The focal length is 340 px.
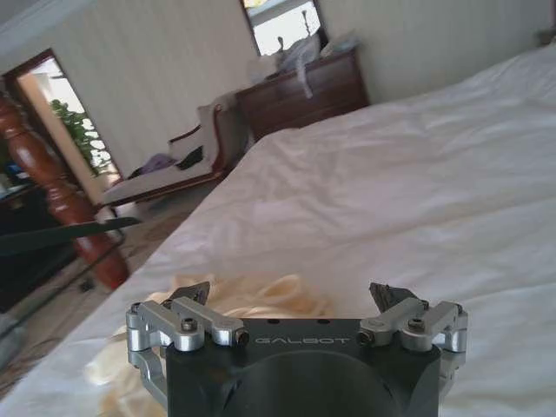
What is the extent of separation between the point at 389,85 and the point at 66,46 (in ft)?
12.245

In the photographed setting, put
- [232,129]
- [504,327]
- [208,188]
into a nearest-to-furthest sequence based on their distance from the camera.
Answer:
[504,327]
[232,129]
[208,188]

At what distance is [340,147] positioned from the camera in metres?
1.183

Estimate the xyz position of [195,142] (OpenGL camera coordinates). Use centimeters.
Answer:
(-89.9, 78.9, -392.7)

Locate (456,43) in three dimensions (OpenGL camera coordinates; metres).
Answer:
(1.667, 1.535, -3.066)

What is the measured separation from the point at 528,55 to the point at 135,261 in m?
2.703

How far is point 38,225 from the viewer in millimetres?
3201

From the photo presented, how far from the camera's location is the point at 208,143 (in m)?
3.317

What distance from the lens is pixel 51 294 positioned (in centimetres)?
270.6

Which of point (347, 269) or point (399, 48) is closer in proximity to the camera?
point (347, 269)

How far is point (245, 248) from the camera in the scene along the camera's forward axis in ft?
2.483

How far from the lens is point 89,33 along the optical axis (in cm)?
384.6

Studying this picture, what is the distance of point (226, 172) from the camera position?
3593 mm

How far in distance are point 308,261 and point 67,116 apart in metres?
5.185

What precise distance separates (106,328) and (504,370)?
2.056 feet

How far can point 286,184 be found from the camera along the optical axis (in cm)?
101.6

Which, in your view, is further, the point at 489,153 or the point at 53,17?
the point at 53,17

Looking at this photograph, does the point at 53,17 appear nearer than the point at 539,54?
No

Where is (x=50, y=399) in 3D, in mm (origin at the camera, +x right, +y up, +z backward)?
(-338, -285, -510)

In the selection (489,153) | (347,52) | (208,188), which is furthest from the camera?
(208,188)

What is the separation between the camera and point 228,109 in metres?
3.212

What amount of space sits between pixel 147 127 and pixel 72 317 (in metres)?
2.663

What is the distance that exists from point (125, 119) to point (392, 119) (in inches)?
150.12
